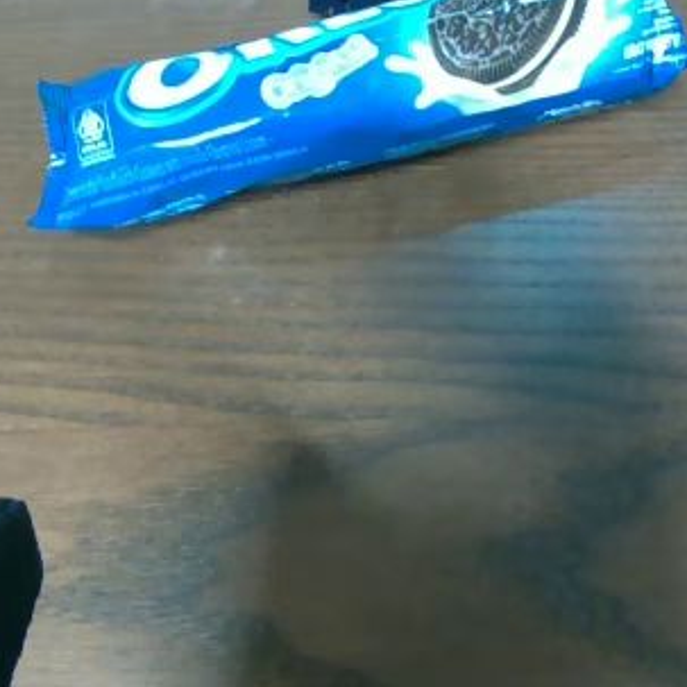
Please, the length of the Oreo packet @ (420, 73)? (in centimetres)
around 17.0 cm
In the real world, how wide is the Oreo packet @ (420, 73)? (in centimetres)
around 4.0 cm
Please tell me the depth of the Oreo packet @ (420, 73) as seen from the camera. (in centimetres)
around 19.3 cm
